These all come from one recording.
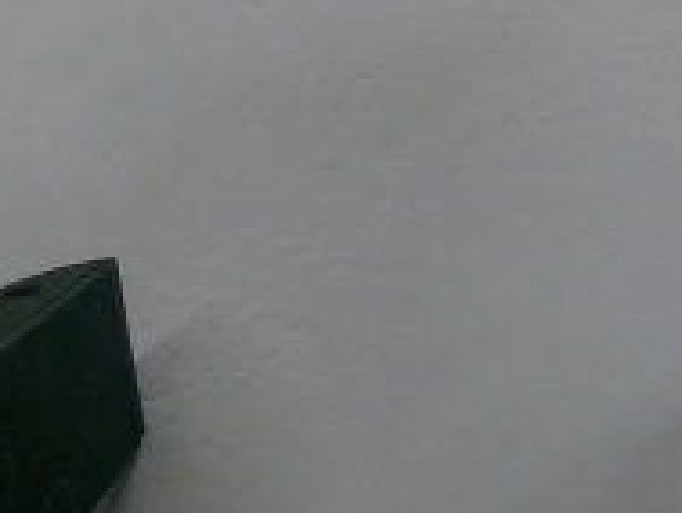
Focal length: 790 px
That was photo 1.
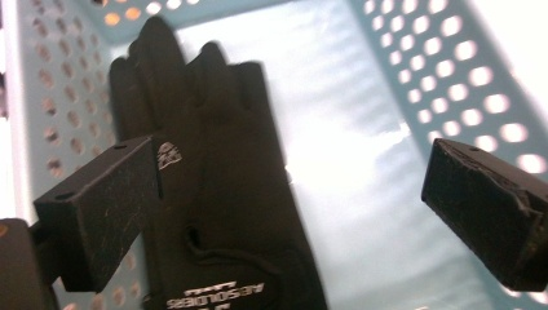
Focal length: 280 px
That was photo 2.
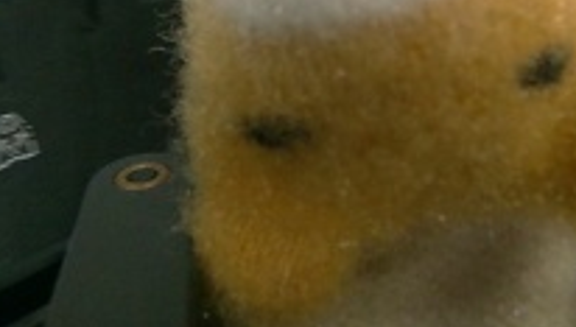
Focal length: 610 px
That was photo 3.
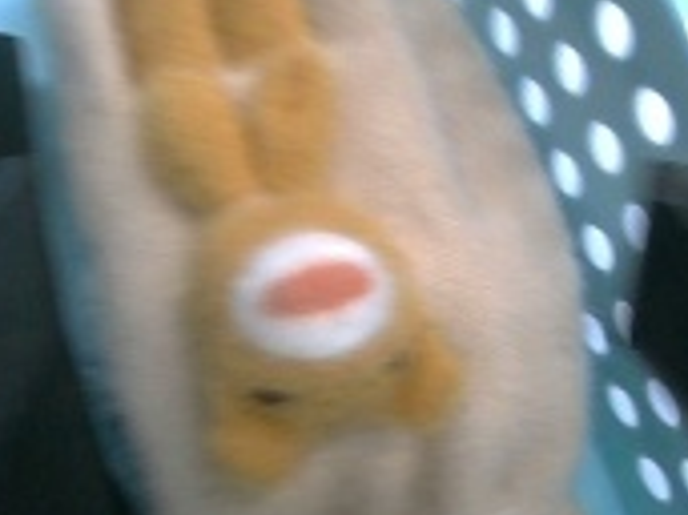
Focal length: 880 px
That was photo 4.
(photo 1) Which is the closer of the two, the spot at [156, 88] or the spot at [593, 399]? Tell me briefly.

The spot at [593, 399], by the look of it.

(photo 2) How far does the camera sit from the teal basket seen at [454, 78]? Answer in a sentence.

The camera is 5.8 inches from the teal basket seen at [454, 78].

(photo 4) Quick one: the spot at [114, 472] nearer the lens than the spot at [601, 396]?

Yes

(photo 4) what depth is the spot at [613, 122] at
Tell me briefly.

Looks like 5.8 inches.

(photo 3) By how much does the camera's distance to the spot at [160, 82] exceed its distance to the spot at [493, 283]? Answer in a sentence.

That's about 3.5 inches.

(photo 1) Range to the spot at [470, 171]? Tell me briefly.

Approximately 4.5 inches.

